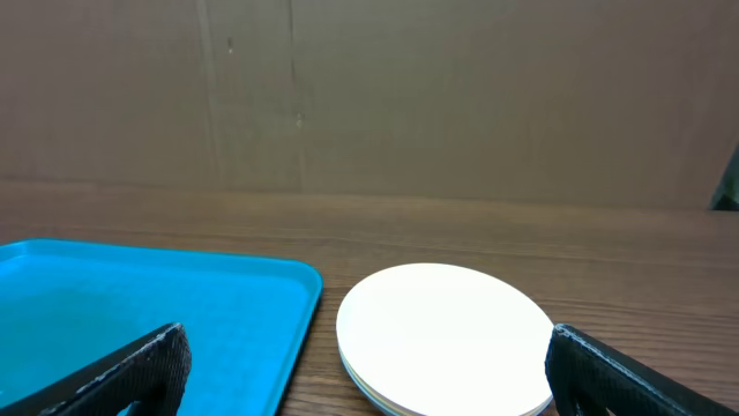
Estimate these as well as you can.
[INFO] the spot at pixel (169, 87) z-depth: 0.601 m.
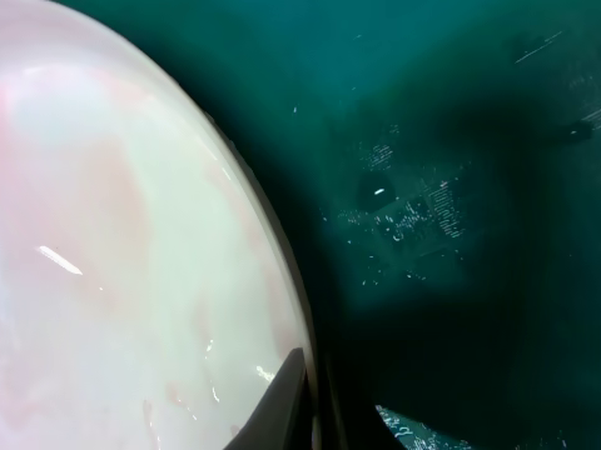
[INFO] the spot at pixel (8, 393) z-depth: 0.141 m.
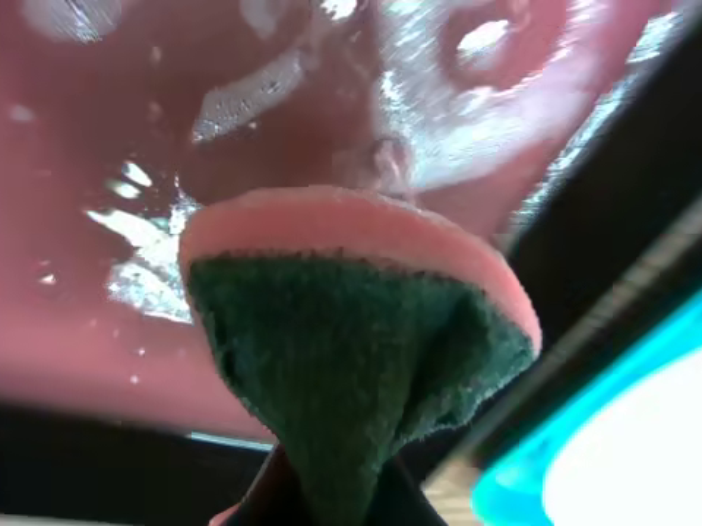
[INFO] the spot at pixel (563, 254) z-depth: 0.138 m.
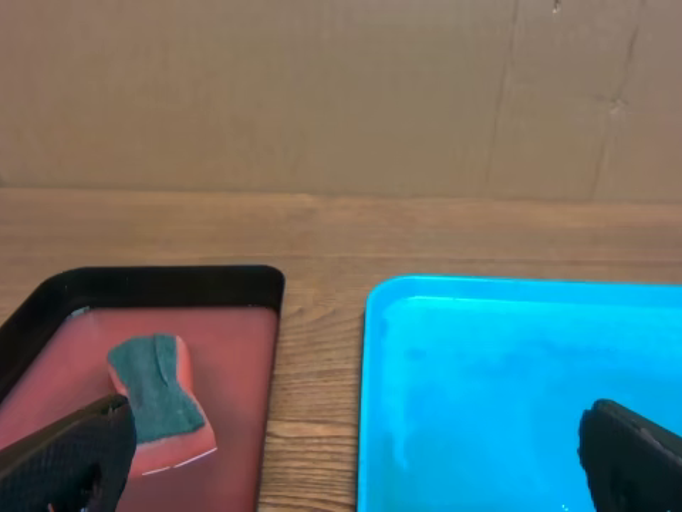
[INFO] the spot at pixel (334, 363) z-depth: 0.339 m.
